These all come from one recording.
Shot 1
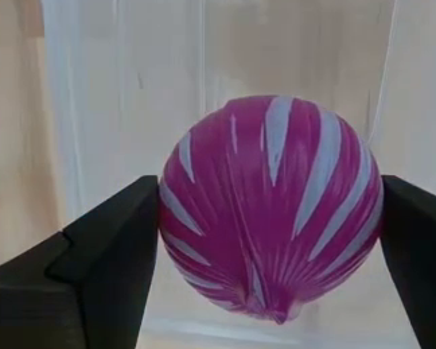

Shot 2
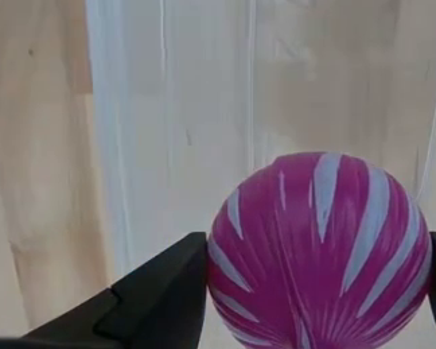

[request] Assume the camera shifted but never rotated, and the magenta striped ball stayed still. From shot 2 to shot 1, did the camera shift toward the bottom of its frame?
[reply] yes
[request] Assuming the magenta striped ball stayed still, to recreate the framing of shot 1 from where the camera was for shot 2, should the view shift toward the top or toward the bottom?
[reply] toward the bottom
